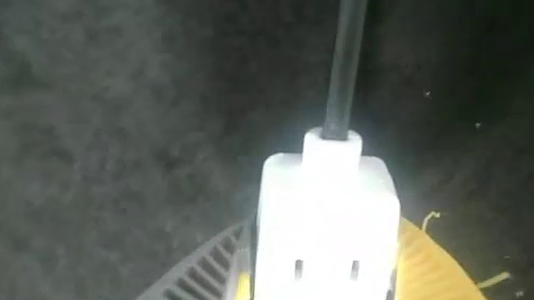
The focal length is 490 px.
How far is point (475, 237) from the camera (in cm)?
15.8
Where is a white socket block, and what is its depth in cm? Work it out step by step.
Position in the image: (329, 211)
Endpoints: (257, 244), (396, 251)
Size in the image = √((396 - 257)² + (251 - 244)²) = 139 px
Real size ≈ 3.3 cm
Depth = focal length × real size / size in the image = 490 × 3.3 / 139 = 11.6 cm
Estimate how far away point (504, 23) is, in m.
0.112
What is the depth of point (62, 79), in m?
0.108
